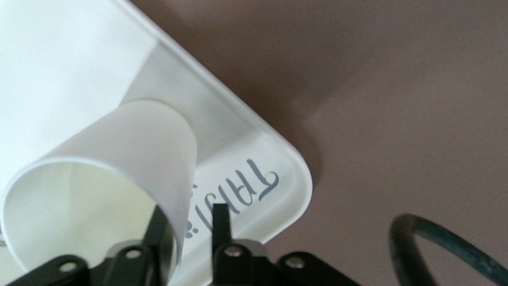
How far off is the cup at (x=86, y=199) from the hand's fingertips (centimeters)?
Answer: Distance from the claw tips to the cup at (x=86, y=199) is estimated at 6.7 centimeters.
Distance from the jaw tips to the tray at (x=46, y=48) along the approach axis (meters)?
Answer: In the gripper's forward direction, the gap from the tips to the tray at (x=46, y=48) measures 0.056 meters.
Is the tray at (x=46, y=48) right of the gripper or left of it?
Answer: Measured against the claw, the tray at (x=46, y=48) lies left.
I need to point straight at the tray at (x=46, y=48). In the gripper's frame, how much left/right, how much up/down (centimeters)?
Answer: To center the tray at (x=46, y=48) on the tool axis, the gripper moves 8.6 centimeters left and 7.8 centimeters up.
